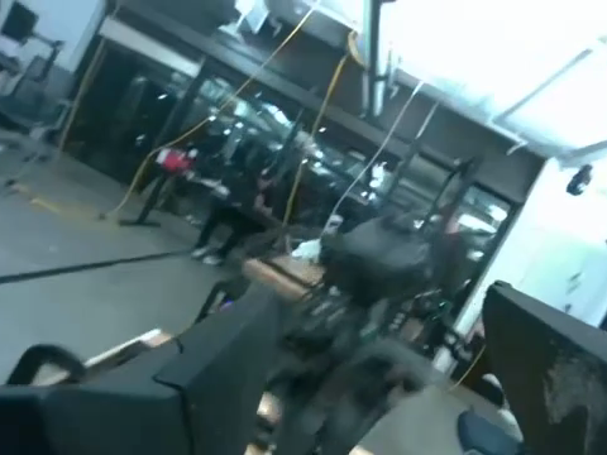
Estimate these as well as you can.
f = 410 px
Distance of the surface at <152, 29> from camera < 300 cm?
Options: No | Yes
No
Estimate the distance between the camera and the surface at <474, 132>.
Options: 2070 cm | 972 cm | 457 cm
457 cm
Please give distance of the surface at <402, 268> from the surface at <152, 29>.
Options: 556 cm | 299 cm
556 cm
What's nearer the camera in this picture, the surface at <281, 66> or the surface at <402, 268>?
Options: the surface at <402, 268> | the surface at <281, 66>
the surface at <402, 268>
